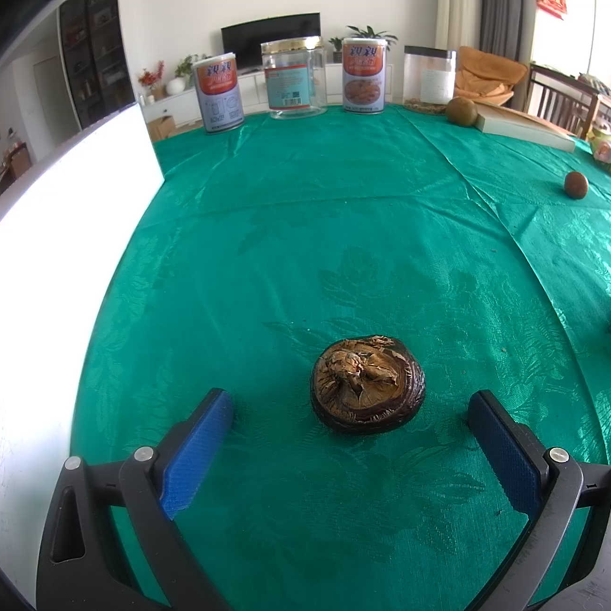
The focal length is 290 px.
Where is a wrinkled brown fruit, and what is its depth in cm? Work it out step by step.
Location: (367, 382)
Edges: (310, 393), (424, 377)
Apparent span = sqrt((424 - 310)^2 + (393 - 377)^2) = 115 px
True span ≈ 4.0 cm
Distance from the camera = focal length * true span / apparent span = 290 * 4.0 / 115 = 10.1 cm
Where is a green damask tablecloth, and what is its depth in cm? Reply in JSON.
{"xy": [351, 225], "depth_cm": 18.1}
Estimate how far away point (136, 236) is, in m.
0.19
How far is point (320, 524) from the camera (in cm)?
8.4
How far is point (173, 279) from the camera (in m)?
0.16
